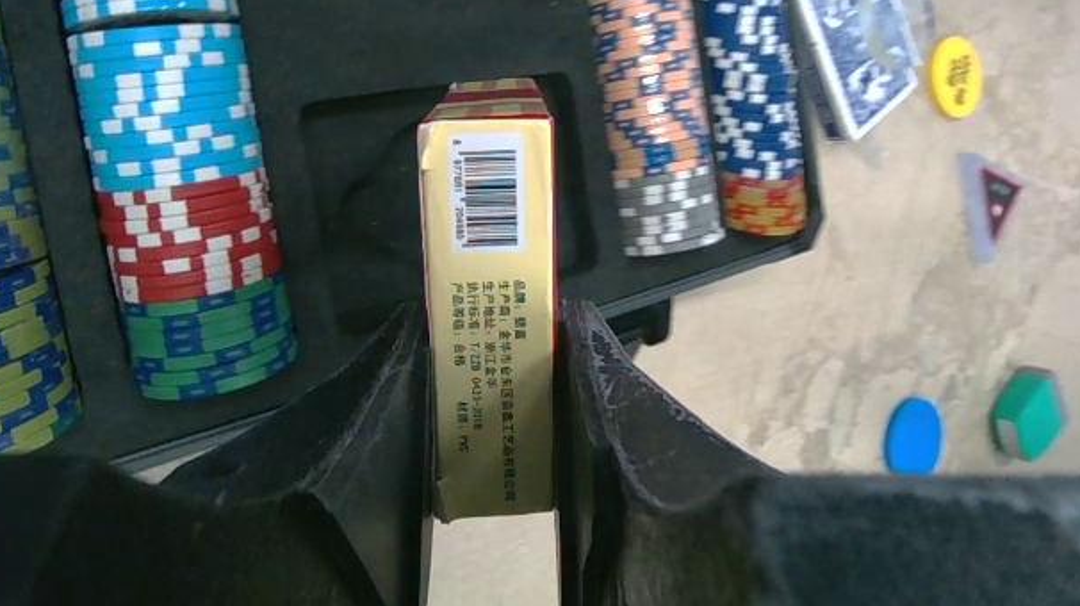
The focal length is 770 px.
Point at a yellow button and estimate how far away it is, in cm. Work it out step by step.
Location: (956, 75)
Edge pixels: (956, 36), (956, 118)
Apparent size = 118 - 36 = 82 px
True size ~ 5.0 cm
Depth = focal length * true size / apparent size = 770 * 5.0 / 82 = 47.0 cm
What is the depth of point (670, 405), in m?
0.092
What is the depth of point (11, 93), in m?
0.171
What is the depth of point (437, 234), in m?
0.114
